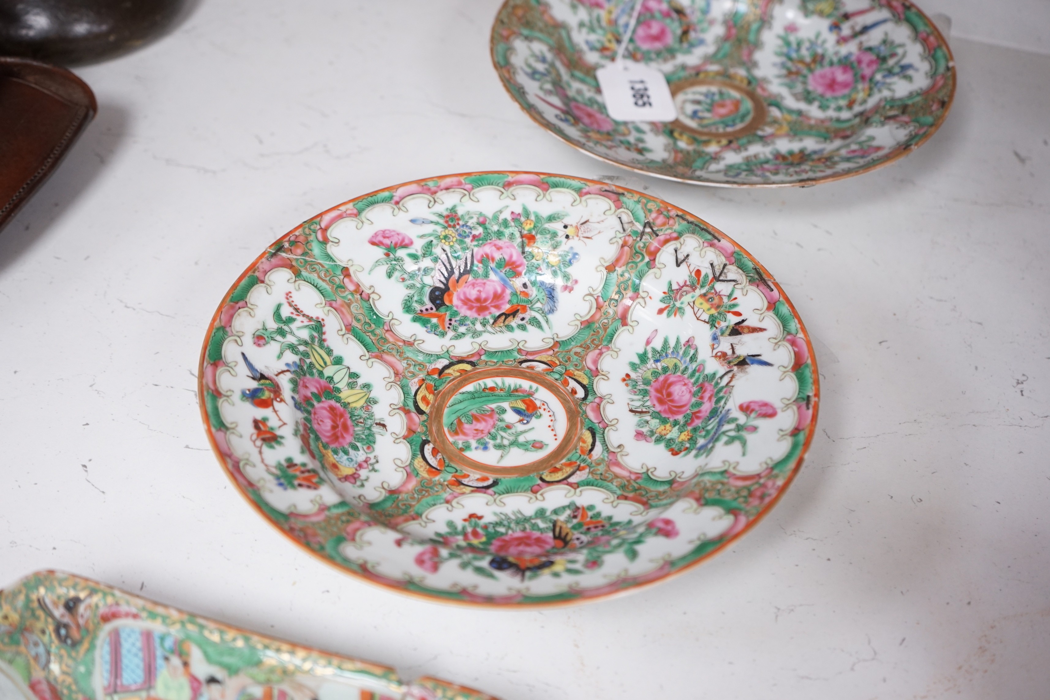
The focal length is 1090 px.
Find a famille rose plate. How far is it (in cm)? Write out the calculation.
Position in the image: (510, 386)
Edge pixels: (200, 378), (813, 395)
Apparent size = √((813 − 200)² + (395 − 378)²) = 613 px
True size ≈ 24.5 cm
Depth = focal length × true size / apparent size = 1090 × 24.5 / 613 = 43.6 cm
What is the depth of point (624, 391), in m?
0.449
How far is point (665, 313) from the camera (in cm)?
45.6
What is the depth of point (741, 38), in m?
0.602
